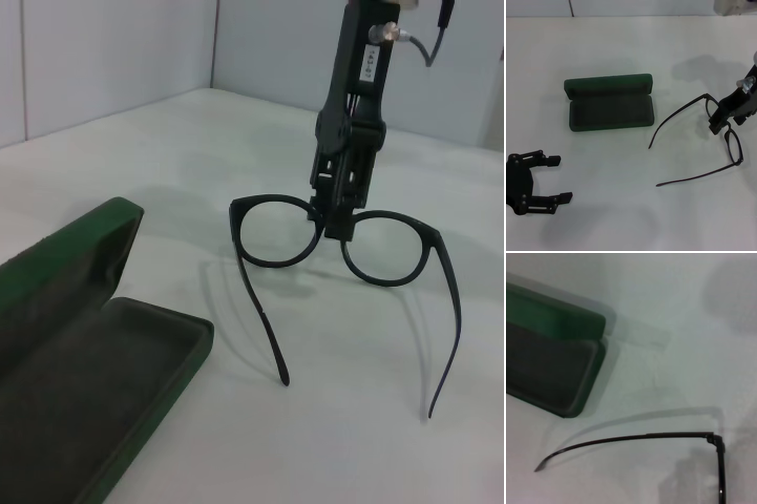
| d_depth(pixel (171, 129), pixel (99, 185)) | 17.1 cm |
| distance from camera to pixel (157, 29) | 77.2 cm |
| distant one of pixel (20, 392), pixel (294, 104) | pixel (294, 104) |
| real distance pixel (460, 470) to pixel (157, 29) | 63.5 cm |
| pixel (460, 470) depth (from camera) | 30.0 cm |
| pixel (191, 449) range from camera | 29.3 cm |
